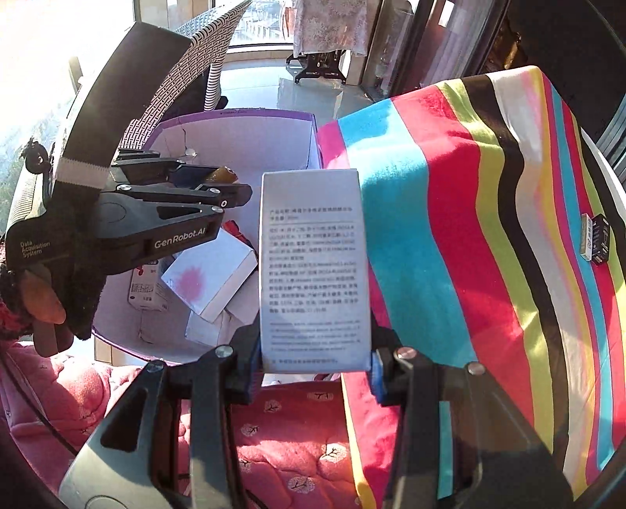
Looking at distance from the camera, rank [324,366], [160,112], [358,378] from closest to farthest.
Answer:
1. [324,366]
2. [358,378]
3. [160,112]

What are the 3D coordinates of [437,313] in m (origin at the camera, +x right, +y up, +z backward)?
(0.083, -0.047, -0.147)

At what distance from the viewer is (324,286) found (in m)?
0.089

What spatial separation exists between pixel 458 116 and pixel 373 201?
15.1 centimetres

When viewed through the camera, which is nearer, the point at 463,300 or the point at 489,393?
the point at 489,393

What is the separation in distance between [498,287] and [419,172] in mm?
122

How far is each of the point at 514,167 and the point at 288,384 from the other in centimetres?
32.5

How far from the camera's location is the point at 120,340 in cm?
18.9

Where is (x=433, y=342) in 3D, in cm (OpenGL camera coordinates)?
(7.7, -6.4, -13.6)

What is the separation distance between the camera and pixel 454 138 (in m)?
0.174

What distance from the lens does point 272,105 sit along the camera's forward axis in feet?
4.354

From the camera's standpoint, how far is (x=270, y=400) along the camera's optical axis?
173 mm

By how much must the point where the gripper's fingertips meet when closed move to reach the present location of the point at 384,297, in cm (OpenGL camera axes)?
(4.2, 0.3, -1.9)

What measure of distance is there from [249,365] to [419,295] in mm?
122

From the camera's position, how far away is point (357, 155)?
0.192 m

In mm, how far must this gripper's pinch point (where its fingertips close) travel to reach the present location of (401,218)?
94

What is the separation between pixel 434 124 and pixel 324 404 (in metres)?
0.266

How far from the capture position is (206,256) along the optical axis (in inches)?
8.91

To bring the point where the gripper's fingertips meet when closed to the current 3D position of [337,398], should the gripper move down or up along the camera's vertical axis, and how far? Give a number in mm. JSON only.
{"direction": "down", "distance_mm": 93}

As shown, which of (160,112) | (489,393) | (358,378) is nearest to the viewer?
(489,393)

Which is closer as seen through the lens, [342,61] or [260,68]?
[342,61]

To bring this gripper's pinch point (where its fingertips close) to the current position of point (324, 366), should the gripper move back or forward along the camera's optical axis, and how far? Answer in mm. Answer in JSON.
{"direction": "back", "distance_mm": 47}

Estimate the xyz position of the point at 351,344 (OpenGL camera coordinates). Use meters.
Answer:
(0.013, -0.037, -0.084)

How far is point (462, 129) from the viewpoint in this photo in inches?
7.15

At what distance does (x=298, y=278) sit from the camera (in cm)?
8.9

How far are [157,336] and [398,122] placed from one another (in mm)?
358

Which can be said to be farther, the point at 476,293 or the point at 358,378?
the point at 476,293
